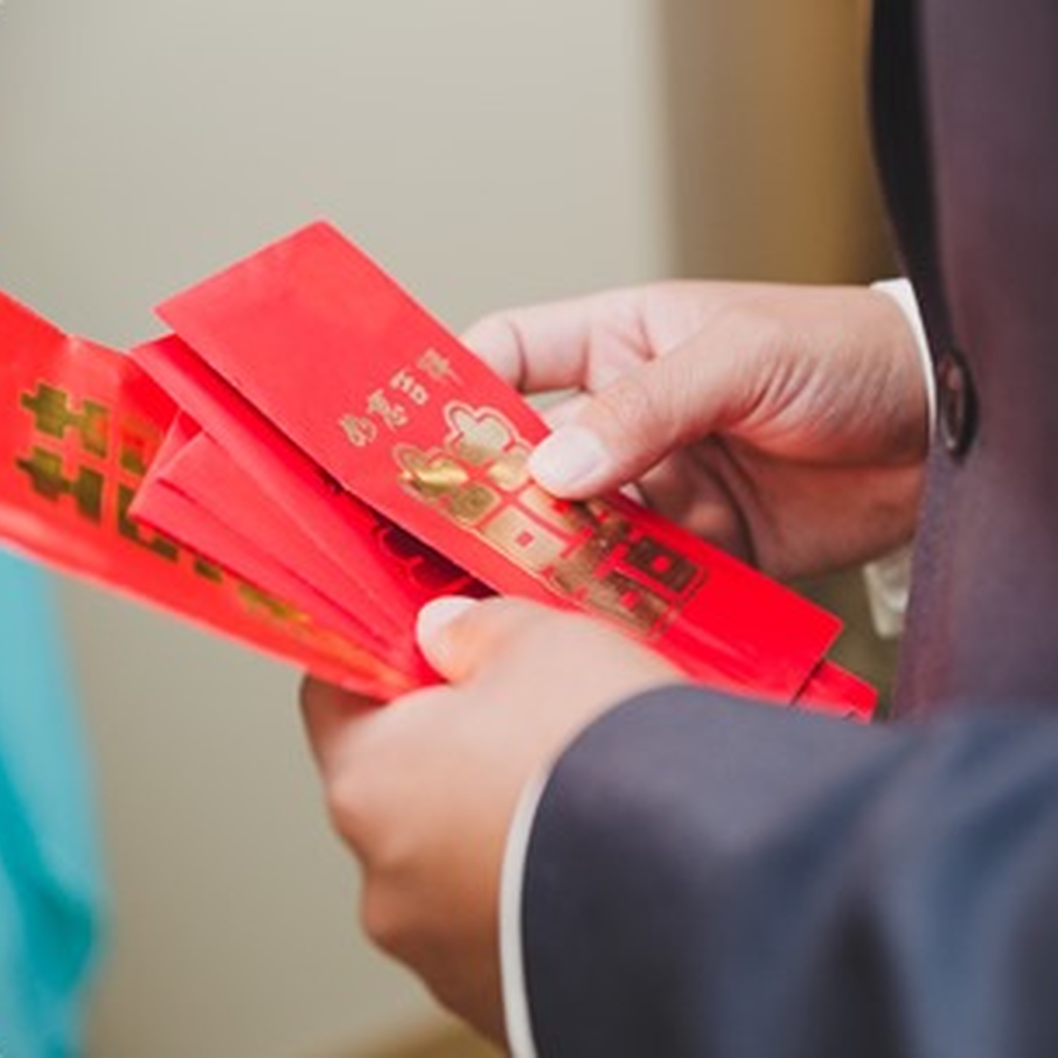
[request] What's your best estimate of how long the red envelope at <475, 461> is?
[A] 165 mm
[B] 79 mm
[C] 38 mm
[D] 345 mm
[reply] [A]
[request] What's the camera depth reading for the red envelope at <475, 461>?
[A] 387 mm
[B] 552 mm
[C] 786 mm
[reply] [B]
